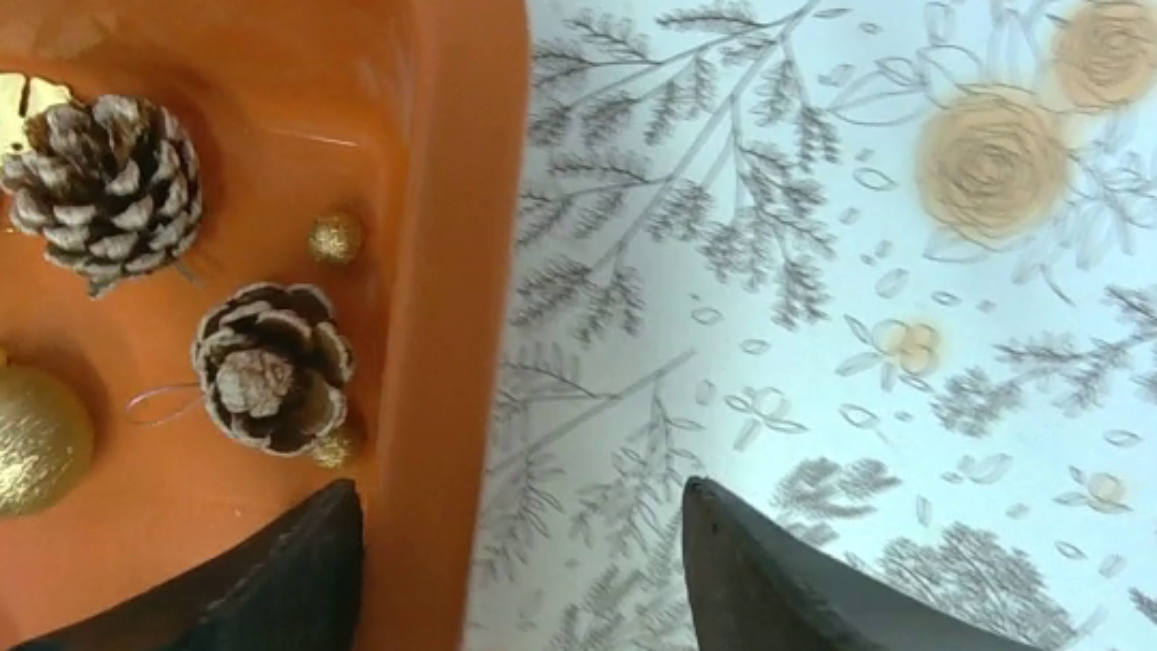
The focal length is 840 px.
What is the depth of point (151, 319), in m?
0.220
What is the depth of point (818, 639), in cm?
8.1
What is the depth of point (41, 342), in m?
0.221
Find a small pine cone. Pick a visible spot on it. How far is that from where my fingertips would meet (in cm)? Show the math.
Where the fingertips would meet: at (517, 505), depth: about 14.9 cm
Small pine cone: at (106, 183), depth: about 18.4 cm
Ahead = object depth - fingertip depth = 18.4 - 14.9 = 3.5 cm
Right of the fingertips: about -9.1 cm
Down from the fingertips: about -6.6 cm
Distance = sqrt(ahead^2 + right^2 + down^2) = sqrt(3.5^2 + (-9.1)^2 + (-6.6)^2) = 11.8 cm
